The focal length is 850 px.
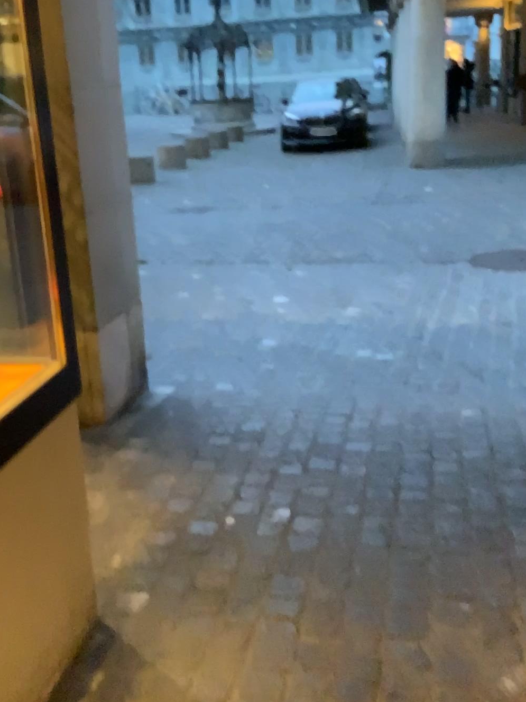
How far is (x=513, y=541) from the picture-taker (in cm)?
242

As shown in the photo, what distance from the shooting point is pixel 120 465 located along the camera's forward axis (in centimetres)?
300

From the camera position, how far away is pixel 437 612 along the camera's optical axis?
2.12 metres

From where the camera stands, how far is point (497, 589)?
2207 millimetres

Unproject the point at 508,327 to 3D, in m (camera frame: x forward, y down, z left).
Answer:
(4.48, -0.13, -1.28)

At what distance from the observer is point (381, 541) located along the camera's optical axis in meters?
2.45

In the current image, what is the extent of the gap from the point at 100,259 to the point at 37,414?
6.02ft

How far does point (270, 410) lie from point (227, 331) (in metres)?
1.21

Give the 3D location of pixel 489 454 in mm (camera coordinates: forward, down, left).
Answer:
(2999, 356, -783)

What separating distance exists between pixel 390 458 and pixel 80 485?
1.28 meters

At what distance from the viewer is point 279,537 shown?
2.49 meters

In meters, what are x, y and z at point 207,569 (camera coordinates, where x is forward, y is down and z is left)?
(2.34, 0.60, 0.15)

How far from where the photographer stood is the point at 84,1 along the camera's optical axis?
9.65 feet

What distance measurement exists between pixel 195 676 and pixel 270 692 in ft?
0.58

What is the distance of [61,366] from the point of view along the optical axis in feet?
6.42

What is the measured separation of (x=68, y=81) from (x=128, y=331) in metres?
1.09

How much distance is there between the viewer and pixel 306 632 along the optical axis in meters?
2.06
